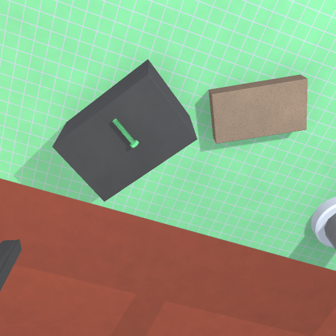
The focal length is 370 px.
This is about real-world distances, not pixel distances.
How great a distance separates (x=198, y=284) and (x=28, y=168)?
1.086 m

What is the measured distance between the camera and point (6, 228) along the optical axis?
4.270ft

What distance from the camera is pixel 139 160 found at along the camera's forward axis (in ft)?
1.463

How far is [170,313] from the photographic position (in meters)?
1.530

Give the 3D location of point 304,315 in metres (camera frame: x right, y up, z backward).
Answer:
(0.568, -0.616, -1.570)

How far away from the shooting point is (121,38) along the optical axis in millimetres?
467

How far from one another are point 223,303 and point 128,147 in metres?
1.256

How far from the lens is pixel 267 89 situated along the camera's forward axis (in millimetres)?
480

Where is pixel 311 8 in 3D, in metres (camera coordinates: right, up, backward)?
(0.178, 0.197, -0.465)

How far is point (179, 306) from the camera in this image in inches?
59.63

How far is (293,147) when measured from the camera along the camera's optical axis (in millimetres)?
549

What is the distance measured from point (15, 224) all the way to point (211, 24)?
109.5cm

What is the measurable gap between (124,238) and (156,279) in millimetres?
233

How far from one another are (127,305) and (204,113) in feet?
3.909

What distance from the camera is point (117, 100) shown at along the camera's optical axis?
41.1cm

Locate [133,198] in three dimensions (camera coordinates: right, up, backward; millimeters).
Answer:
(-54, -48, -573)

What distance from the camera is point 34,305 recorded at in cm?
147.6
